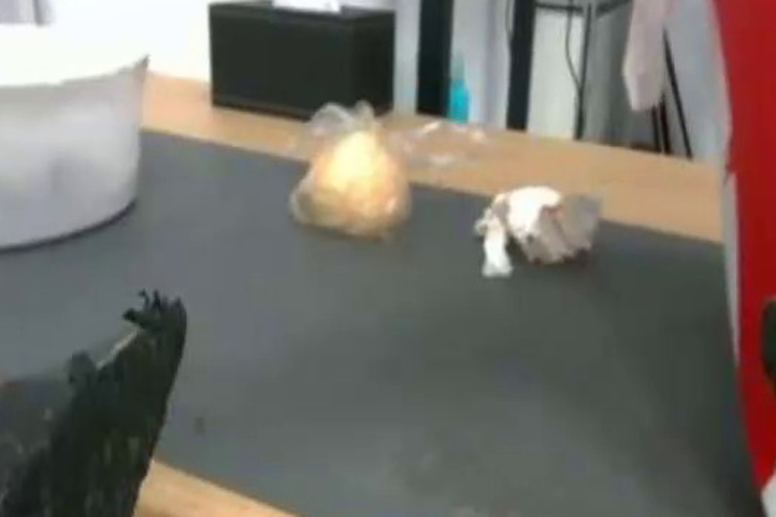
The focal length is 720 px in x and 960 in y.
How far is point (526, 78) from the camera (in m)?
1.585
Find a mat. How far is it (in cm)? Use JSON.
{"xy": [381, 382], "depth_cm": 38.5}
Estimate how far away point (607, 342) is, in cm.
42.6
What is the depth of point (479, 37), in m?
1.371
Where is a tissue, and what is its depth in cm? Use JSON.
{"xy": [538, 222], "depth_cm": 49.8}
